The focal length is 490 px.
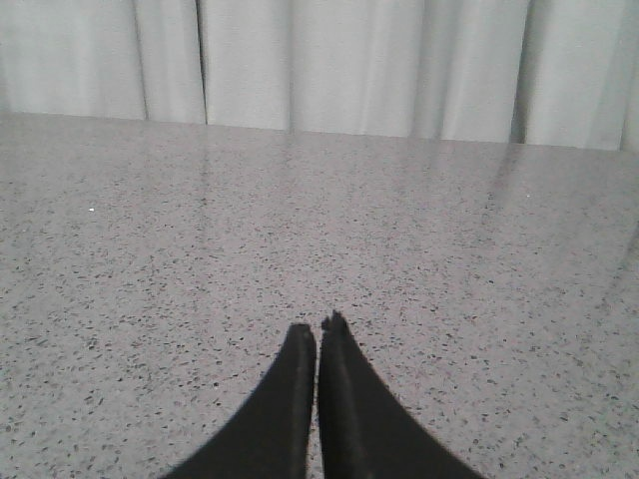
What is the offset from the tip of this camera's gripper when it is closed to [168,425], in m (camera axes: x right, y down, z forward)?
(-0.061, 0.050, 0.083)

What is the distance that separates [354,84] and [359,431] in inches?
23.06

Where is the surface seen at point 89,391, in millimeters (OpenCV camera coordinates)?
(-99, 73, 212)

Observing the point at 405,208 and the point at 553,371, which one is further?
the point at 405,208

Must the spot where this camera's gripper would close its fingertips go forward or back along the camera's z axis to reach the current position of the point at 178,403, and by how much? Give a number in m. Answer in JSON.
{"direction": "forward", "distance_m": 0.093}

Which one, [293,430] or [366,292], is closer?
[293,430]

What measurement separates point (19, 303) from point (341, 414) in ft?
0.81

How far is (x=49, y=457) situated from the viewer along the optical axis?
182 mm

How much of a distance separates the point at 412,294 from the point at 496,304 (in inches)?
1.98

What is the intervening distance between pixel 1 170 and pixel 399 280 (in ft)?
1.18

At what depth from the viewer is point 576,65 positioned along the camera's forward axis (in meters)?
0.62

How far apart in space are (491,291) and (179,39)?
0.46 metres

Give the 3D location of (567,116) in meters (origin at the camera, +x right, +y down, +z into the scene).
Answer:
(0.324, -0.136, 0.650)

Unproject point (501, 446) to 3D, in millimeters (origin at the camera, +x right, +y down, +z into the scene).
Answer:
(74, 93, 203)

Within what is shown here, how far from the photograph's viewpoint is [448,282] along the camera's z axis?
31.7cm

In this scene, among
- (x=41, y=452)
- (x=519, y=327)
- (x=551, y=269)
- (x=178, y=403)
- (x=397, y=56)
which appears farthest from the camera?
(x=397, y=56)

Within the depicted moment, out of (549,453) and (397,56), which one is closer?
(549,453)

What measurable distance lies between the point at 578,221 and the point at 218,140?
1.237 ft

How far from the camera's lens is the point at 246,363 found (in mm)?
234

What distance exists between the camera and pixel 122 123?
59.4 centimetres

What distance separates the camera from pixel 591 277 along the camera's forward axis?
0.34m

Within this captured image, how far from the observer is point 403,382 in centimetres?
23.2

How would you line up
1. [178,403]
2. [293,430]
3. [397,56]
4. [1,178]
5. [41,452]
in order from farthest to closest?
[397,56], [1,178], [178,403], [41,452], [293,430]

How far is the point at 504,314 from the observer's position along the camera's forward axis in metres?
0.29

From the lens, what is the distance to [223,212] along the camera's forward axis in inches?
15.30

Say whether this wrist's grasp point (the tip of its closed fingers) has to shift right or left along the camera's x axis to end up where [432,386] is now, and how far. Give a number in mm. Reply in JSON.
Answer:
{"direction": "right", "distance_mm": 53}

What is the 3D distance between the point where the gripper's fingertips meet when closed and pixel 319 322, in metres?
0.15
